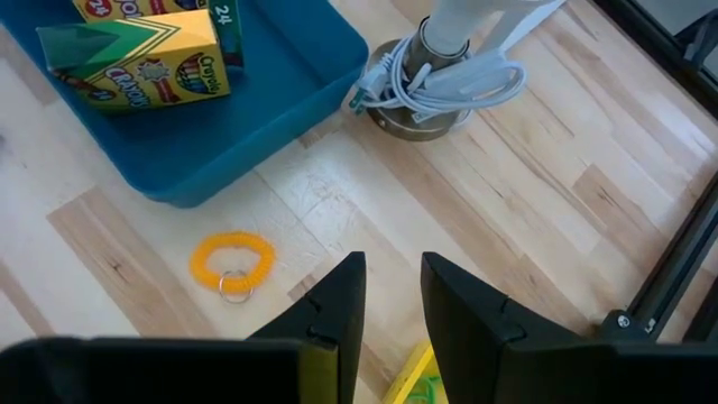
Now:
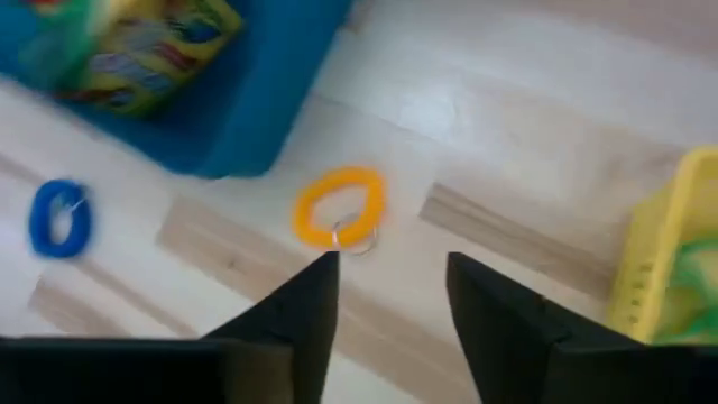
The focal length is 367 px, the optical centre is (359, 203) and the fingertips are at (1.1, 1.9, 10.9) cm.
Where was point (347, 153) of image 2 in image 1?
[258, 224]
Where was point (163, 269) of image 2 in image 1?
[40, 244]
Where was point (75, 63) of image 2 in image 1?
[92, 64]
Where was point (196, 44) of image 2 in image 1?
[187, 91]
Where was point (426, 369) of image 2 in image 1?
out of view
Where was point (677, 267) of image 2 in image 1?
[421, 387]
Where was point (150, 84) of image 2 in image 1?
[132, 98]
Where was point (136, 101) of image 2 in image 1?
[110, 102]
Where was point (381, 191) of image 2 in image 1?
[270, 264]
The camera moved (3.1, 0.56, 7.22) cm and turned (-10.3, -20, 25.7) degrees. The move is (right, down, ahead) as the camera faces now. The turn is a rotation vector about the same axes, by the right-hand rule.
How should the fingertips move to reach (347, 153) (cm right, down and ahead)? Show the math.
In image 1: (258, 224)
Lens distortion: small
Corrected for the turn = (258, 224) rotated by (10.3, 20, -25.7) degrees = (389, 172)
Disparity in x = 389 - 347 = 42 px
Pixels from centre = 389 - 359 = 30 px
Depth = (focal length × move right - pixels from centre × move ahead) / disparity = (367 × 3.1 - 30 × 7.22) / 42 = (1137.7 - 216.6) / 42 = 921.1 / 42 = 21.9 cm
Right of the camera = (x - centre x) × depth / focal length = (347 - 359) × 21.9 / 367 = -0.7 cm
Down from the camera = (y - centre y) × depth / focal length = (153 - 203) × 21.9 / 367 = -3.0 cm
Offset = (right, down, depth) - fingertips = (-0.7, -3.0, 21.9) - (1.1, 1.9, 10.9) = (-1.8, -4.9, 11.0) cm
Would closing now pinch that exact spot? no
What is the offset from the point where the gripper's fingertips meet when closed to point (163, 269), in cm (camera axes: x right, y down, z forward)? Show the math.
In image 1: (40, 244)
Lens distortion: small
Corrected for the turn = (40, 244) rotated by (10.3, 20, -25.7) degrees = (244, 260)
Disparity in x = 244 - 163 = 81 px
Pixels from centre = 244 - 359 = -115 px
Depth = (focal length × move right - pixels from centre × move ahead) / disparity = (367 × 3.1 - (-115) × 7.22) / 81 = (1137.7 - (-830.3)) / 81 = 1968 / 81 = 24.3 cm
Right of the camera = (x - centre x) × depth / focal length = (163 - 359) × 24.3 / 367 = -13.0 cm
Down from the camera = (y - centre y) × depth / focal length = (269 - 203) × 24.3 / 367 = 4.4 cm
Offset = (right, down, depth) - fingertips = (-13.0, 4.4, 24.3) - (1.1, 1.9, 10.9) = (-14.1, 2.5, 13.4) cm
Would closing now pinch that exact spot? no
